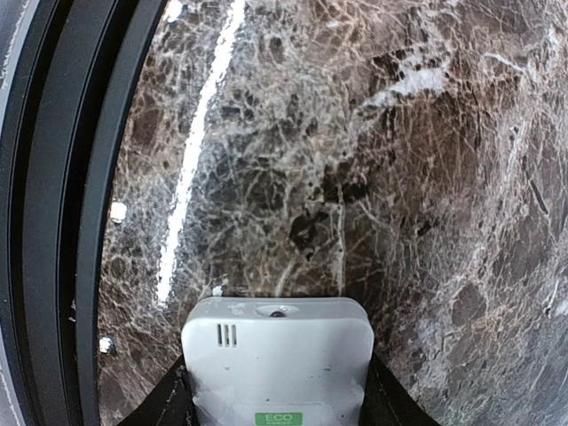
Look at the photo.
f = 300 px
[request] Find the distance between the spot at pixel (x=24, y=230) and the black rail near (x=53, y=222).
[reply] 1.8 cm
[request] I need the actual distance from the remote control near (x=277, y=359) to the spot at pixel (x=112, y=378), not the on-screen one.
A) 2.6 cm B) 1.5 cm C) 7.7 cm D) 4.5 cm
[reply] C
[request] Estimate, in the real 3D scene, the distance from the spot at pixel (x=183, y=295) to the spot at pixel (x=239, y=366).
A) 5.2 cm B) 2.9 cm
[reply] B
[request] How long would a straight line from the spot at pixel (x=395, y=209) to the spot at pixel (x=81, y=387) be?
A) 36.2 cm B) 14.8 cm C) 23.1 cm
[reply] B
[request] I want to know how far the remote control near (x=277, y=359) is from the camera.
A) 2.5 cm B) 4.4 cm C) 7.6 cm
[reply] C
